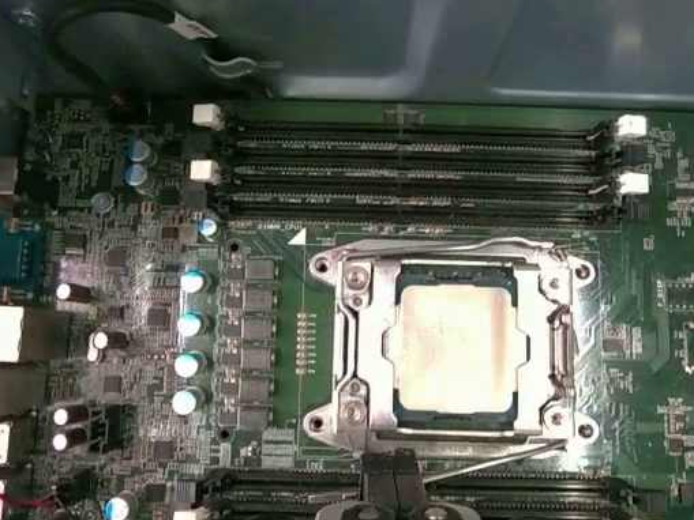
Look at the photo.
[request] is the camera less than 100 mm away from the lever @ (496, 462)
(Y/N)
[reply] N
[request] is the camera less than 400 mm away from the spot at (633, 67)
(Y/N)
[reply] Y
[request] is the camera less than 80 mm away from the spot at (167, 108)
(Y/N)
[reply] N
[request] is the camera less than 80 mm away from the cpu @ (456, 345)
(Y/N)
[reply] N
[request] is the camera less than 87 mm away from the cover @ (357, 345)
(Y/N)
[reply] N
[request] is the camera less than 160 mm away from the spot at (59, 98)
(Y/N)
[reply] N
